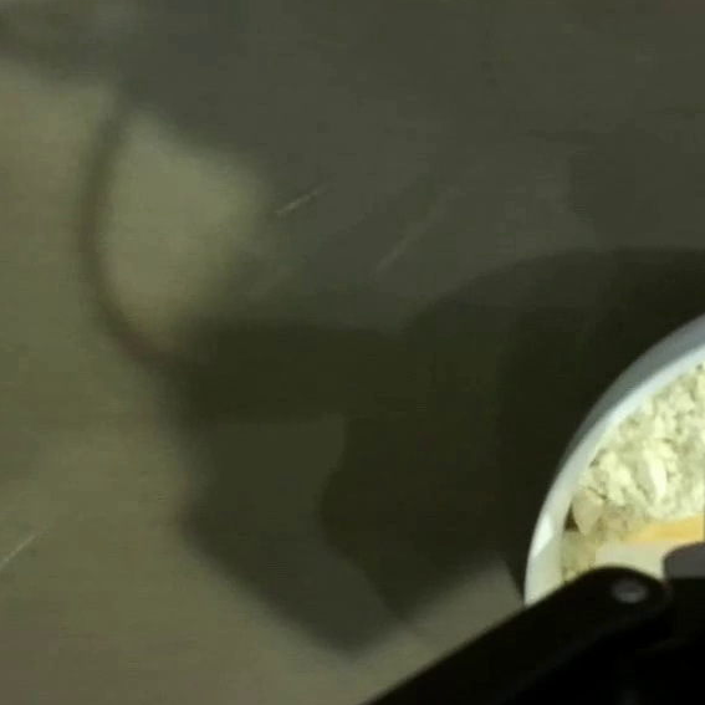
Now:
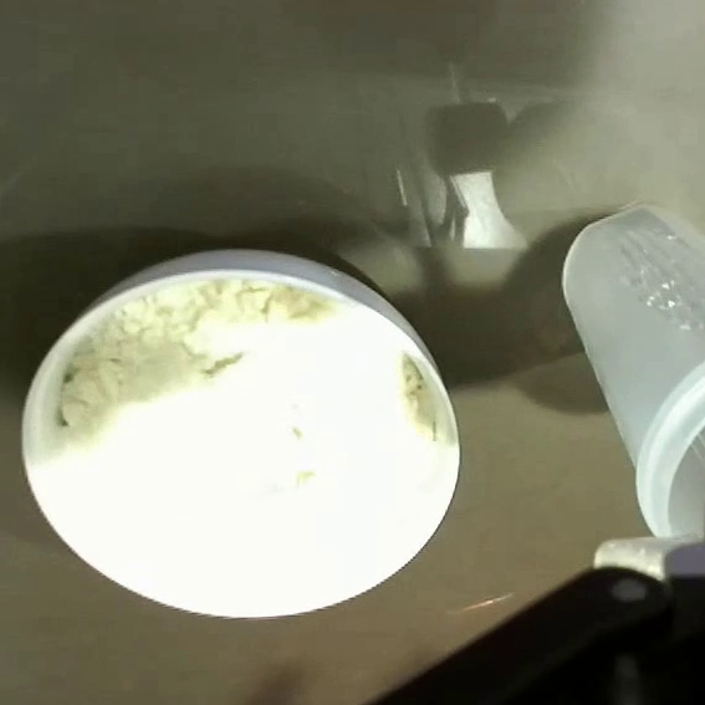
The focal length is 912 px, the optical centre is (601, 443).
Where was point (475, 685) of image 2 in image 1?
on the gripper
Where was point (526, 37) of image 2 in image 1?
out of view
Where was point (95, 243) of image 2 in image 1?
[625, 270]
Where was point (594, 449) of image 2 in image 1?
out of view
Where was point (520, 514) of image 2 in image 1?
out of view
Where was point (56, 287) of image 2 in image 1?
[561, 332]
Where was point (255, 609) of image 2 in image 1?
out of view
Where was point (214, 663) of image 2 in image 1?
out of view
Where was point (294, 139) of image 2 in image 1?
out of view
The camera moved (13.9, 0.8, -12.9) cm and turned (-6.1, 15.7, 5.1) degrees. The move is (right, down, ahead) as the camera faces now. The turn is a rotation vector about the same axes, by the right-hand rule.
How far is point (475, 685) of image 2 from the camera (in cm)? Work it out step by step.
Same point in image 1: it moves with the camera, so can't triangulate
Depth ≈ 10.1 cm
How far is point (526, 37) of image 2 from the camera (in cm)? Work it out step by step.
Same point in image 1: out of view, so can't triangulate
Depth ≈ 37.4 cm
